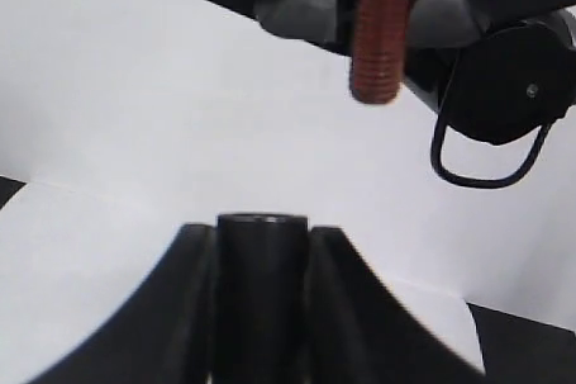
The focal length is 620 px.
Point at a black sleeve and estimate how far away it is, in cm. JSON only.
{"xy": [260, 333], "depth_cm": 10.3}
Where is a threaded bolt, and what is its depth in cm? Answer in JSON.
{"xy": [376, 55], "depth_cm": 9.8}
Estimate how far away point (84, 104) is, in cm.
73.4
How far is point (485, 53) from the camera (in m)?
0.270
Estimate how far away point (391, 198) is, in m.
0.732
